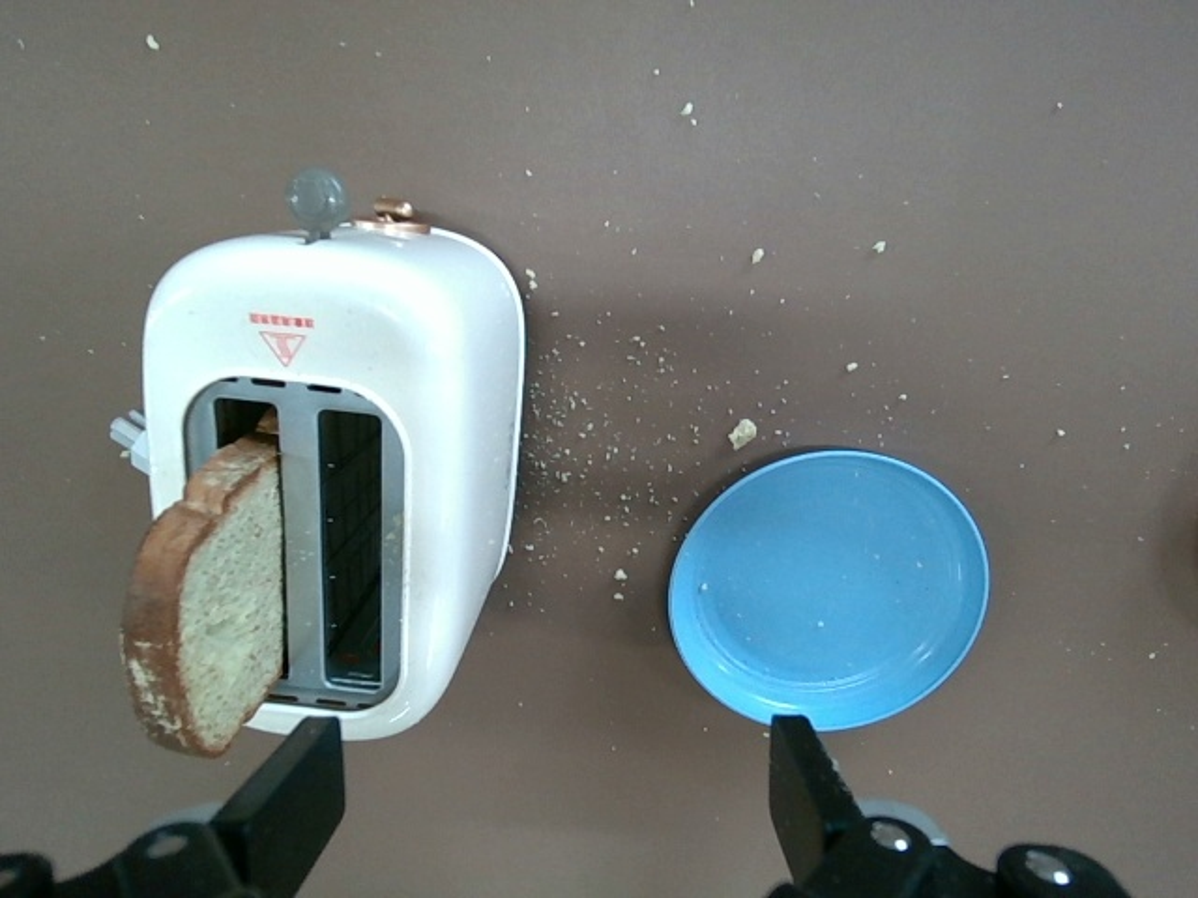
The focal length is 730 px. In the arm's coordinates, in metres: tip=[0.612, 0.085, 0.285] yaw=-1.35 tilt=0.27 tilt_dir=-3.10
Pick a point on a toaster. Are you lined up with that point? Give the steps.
Toaster: at (373, 354)
Where the gripper would land: (608, 393)
Gap right in the picture ≈ -0.081 m
Gap up in the picture ≈ 0.060 m
Picture right, in the arm's axes = (cos(yaw), sin(yaw)) = (cos(-1.35), sin(-1.35)) = (0.219, -0.976)
Picture up, in the arm's axes = (-sin(yaw), cos(yaw)) = (0.976, 0.219)
Move = gap right × picture right + gap up × picture up = -0.081 × (0.219, -0.976) + 0.060 × (0.976, 0.219) = (0.041, 0.092) m
Target = tip + move = (0.612, 0.085) + (0.041, 0.092) = (0.653, 0.177) m
Distance to move = √(0.041² + 0.092²) = 0.101 m
Lined up (within 0.02 m)? 0.101 ≥ 0.02, so no
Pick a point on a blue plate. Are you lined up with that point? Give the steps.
Blue plate: at (832, 592)
Where the gripper would land: (608, 393)
Gap right in the picture ≈ 0.142 m
Gap up in the picture ≈ -0.133 m
Picture right, in the arm's axes = (cos(yaw), sin(yaw)) = (cos(-1.35), sin(-1.35)) = (0.219, -0.976)
Picture up, in the arm's axes = (-sin(yaw), cos(yaw)) = (0.976, 0.219)
Move = gap right × picture right + gap up × picture up = 0.142 × (0.219, -0.976) + (-0.133) × (0.976, 0.219) = (-0.099, -0.168) m
Target = tip + move = (0.612, 0.085) + (-0.099, -0.168) = (0.513, -0.083) m
Distance to move = √((-0.099)² + (-0.168)²) = 0.195 m
Lined up (within 0.02 m)? 0.195 ≥ 0.02, so no
